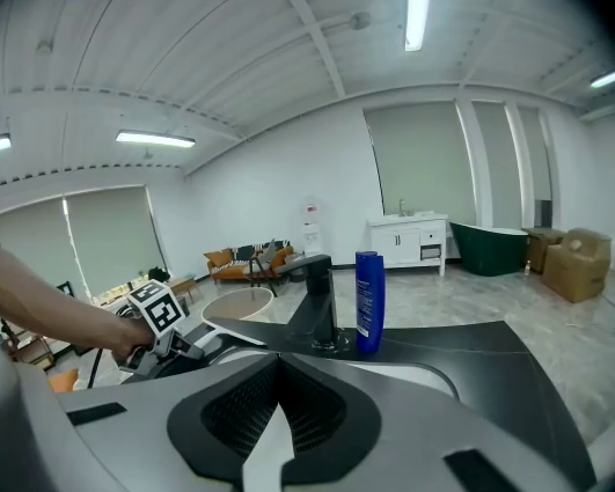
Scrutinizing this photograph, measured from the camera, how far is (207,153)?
10.011 feet

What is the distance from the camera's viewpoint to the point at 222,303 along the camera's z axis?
1.413 m

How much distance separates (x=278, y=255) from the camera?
8.877ft

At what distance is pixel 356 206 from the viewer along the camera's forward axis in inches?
106.10

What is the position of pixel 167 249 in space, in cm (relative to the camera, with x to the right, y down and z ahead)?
(-295.1, -0.3, 303.6)

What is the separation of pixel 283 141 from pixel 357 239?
2.020 m

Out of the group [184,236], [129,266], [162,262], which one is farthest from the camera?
[184,236]

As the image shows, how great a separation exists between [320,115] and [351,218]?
67.32 inches

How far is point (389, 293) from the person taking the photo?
1.917 metres

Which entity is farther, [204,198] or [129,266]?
[204,198]

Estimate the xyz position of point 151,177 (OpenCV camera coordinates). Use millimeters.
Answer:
(-3128, -1535, 2711)

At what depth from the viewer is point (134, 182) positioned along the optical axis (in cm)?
240.2

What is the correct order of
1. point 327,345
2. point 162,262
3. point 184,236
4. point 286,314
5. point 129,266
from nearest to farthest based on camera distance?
point 327,345 → point 286,314 → point 129,266 → point 162,262 → point 184,236

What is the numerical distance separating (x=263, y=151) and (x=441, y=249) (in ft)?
10.249

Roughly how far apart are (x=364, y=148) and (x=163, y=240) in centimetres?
406.6

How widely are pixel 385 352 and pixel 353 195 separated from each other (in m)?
2.637

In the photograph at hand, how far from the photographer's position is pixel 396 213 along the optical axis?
261.0 cm

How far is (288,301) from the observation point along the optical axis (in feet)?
6.855

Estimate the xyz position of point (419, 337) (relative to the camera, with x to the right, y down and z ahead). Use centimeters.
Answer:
(23.0, 17.3, 29.7)

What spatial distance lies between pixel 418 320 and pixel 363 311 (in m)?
1.508

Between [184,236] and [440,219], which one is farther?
[184,236]

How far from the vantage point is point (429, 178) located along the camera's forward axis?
2365 mm

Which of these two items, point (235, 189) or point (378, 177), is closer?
point (378, 177)
